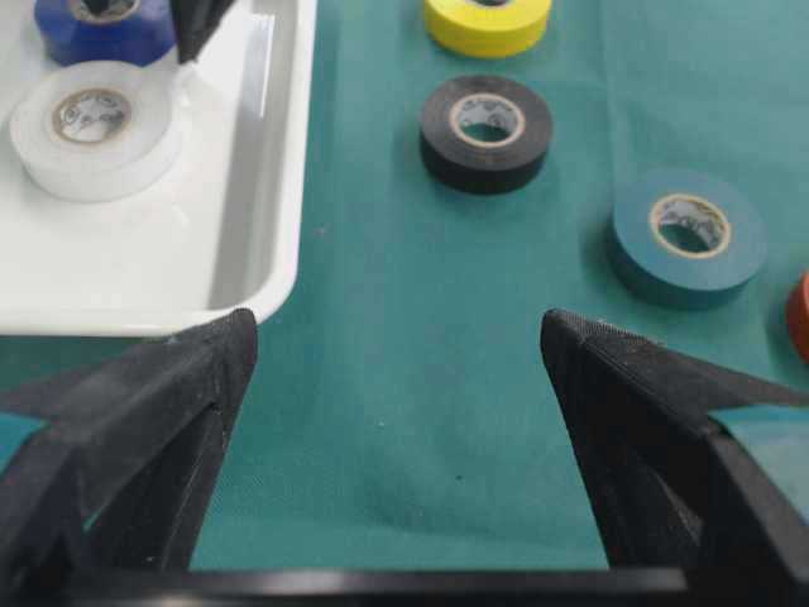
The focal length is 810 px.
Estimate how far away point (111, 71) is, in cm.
41.2
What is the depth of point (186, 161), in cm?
41.1
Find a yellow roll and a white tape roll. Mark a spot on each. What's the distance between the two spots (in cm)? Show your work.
Yellow roll: at (478, 28), depth ≈ 44.5 cm
White tape roll: at (96, 135), depth ≈ 40.1 cm
Gap in the image plane ≈ 20.5 cm
Depth gap = 44.5 - 40.1 = 4.4 cm
Total distance = √(gap in the image plane² + depth gap²) = √(20.5² + 4.4²) = 21.0 cm
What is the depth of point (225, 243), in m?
0.385
